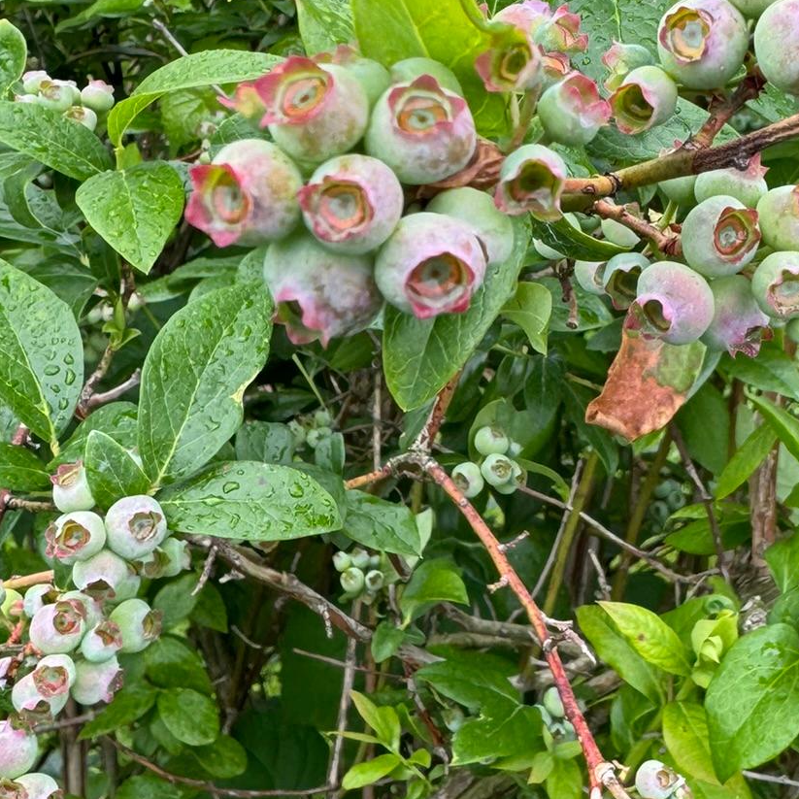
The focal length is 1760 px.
> Please tell me the depth of the unripe blueberry at column 307, row 107 as seen from the camera.
about 19.4 centimeters
> What's the z-distance of point column 280, row 98 from the camera?
about 19.5 centimeters
> How far is the unripe blueberry at column 307, row 107 to point column 774, row 224?
about 6.9 centimeters
> Not the pixel distance, the real one: how far is point column 165, row 408 from point column 280, row 98?
about 9.4 centimeters
